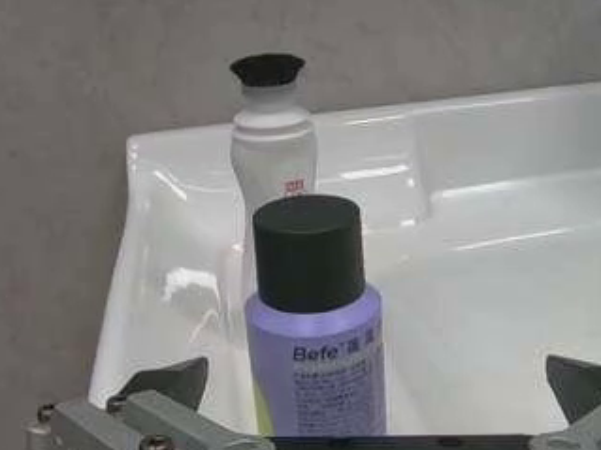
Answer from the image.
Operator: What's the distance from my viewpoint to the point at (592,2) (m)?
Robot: Around 0.579m.
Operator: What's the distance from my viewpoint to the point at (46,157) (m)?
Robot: Around 0.554m.
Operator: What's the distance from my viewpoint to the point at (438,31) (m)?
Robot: Around 0.567m.
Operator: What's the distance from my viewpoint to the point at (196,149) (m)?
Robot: Around 0.543m.
